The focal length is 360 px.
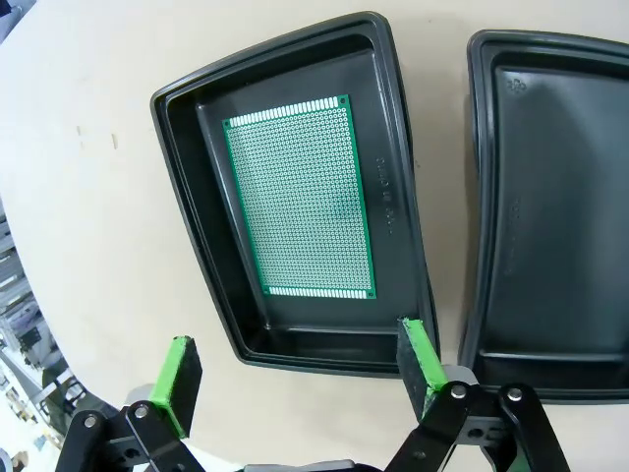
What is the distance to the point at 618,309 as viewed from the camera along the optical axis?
0.492 feet

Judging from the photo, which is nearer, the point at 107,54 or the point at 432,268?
the point at 432,268

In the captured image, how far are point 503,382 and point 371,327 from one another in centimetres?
9.1

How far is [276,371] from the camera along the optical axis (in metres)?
0.275

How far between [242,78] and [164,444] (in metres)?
0.168

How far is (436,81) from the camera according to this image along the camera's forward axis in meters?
0.151

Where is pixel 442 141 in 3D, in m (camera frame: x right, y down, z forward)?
(0.062, -0.050, 0.162)

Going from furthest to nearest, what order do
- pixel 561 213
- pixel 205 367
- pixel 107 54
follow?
1. pixel 205 367
2. pixel 107 54
3. pixel 561 213

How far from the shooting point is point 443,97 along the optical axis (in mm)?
153

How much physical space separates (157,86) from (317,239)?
151mm

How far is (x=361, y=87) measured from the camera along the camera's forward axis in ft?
0.539

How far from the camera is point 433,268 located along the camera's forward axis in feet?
0.624

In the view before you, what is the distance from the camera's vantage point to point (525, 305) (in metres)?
0.174

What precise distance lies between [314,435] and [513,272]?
0.231 metres

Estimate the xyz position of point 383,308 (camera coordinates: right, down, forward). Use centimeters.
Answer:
(4.2, 3.9, 21.2)

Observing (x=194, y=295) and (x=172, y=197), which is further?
(x=194, y=295)

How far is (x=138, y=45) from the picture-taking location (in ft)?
0.664

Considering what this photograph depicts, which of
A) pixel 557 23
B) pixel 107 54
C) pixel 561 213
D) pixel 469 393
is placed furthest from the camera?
pixel 107 54

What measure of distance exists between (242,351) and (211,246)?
78mm

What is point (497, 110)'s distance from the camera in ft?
0.465

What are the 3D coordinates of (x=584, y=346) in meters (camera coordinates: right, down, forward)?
(0.163, 0.062, 0.166)

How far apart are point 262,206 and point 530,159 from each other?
6.03 inches
